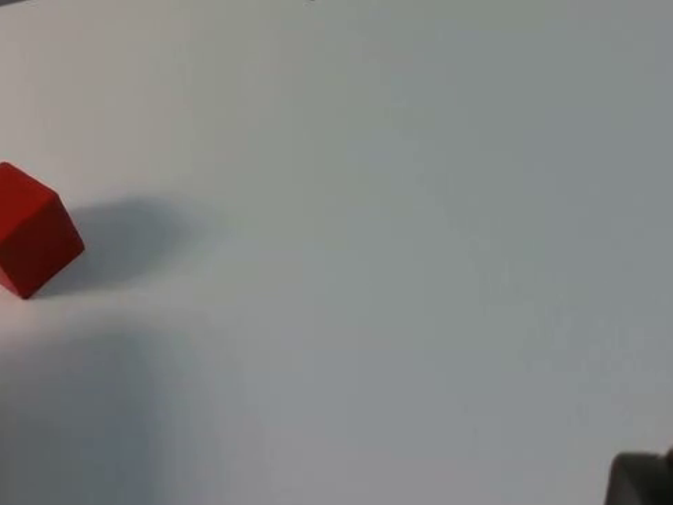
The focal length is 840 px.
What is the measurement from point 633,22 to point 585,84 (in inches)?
2.91

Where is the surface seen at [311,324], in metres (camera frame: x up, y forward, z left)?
(-0.040, 0.467, 0.014)

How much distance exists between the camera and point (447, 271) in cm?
47.9

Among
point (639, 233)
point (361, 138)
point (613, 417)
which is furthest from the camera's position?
point (361, 138)

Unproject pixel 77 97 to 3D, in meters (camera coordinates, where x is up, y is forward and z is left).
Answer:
(0.111, 0.609, 0.184)

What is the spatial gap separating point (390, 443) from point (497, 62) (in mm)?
296

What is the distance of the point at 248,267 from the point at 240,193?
6.1cm

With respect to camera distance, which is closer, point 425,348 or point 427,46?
point 425,348

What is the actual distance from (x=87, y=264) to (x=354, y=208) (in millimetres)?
165

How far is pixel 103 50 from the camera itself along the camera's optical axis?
641mm

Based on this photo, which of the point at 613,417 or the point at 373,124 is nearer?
the point at 613,417

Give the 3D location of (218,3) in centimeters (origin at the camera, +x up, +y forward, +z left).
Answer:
(19.3, 66.3, 9.2)

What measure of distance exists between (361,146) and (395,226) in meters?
0.072

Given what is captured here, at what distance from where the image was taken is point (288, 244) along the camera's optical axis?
0.504 m

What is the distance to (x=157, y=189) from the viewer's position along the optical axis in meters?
0.544

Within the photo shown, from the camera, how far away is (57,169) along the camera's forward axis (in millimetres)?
564

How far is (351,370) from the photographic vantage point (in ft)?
1.460

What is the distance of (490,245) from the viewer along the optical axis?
0.488m

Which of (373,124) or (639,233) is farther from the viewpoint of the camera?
(373,124)

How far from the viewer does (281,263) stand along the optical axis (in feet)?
1.627

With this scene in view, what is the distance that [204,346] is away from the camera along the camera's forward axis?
46.5 cm

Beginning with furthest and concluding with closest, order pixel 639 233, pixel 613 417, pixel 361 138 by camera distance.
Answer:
pixel 361 138 > pixel 639 233 > pixel 613 417

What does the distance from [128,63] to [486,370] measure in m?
0.360
